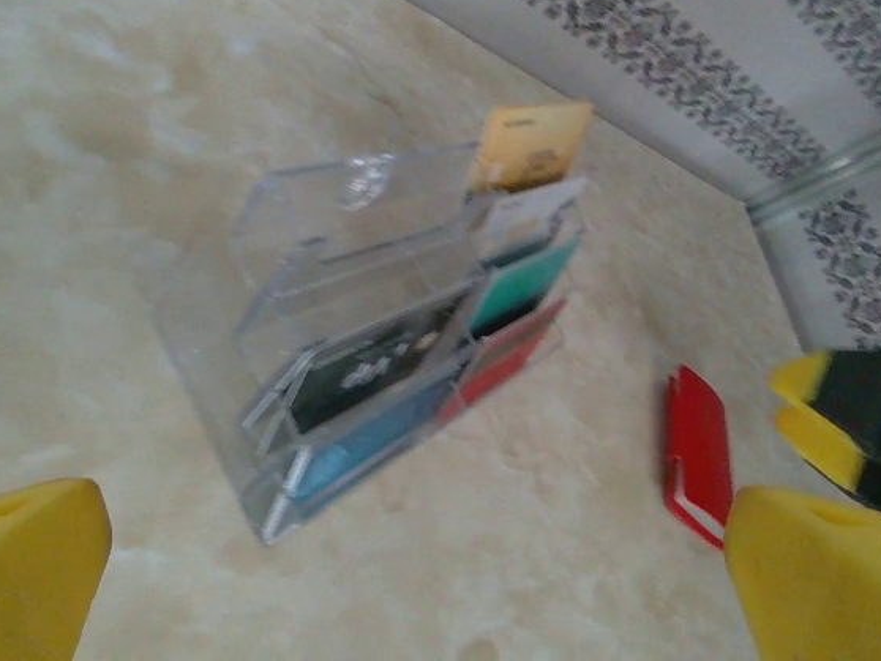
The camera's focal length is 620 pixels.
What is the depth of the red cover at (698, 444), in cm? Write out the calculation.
Physical span: about 11.3 cm
Opposite edges: (698, 376), (698, 534)
Span in pixels = 534 - 376 = 158 px
Depth = focal length * physical span / span in pixels = 620 * 11.3 / 158 = 44.3 cm
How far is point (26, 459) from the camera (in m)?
0.192
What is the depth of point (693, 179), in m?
0.709
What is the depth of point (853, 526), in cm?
7.6
